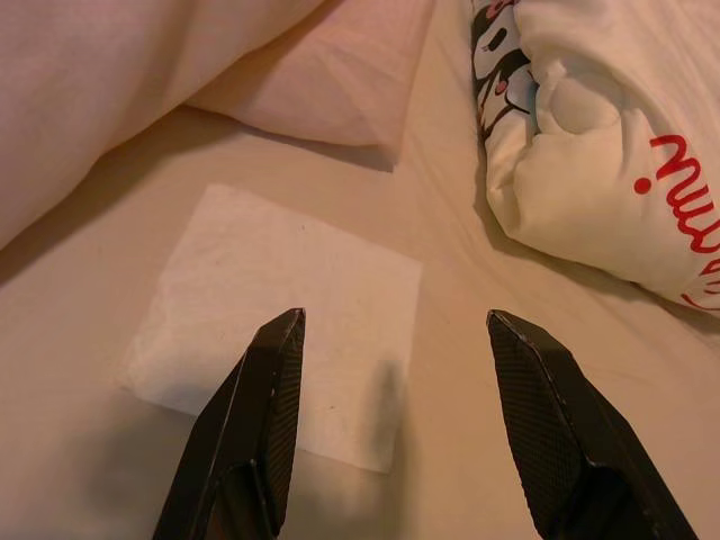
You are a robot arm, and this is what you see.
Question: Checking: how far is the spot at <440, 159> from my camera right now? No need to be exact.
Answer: Estimated at 27cm.

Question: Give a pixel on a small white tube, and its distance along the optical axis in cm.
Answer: I can't tell, because I don't see any small white tube.

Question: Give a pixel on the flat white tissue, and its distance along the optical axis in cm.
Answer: <253, 270>, 18cm

